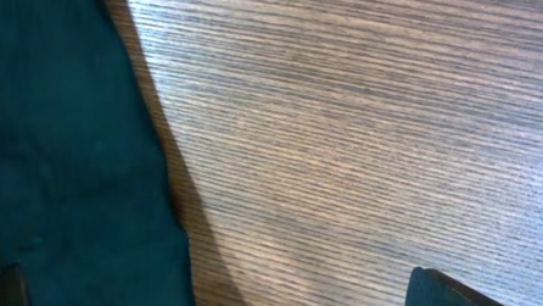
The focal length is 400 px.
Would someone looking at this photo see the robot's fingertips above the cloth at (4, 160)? No.
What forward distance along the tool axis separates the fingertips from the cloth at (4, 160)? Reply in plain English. Along the gripper's pointing direction, the cloth at (4, 160) lies ahead of the fingertips by 9.8 centimetres.
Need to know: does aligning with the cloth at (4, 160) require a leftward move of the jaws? yes
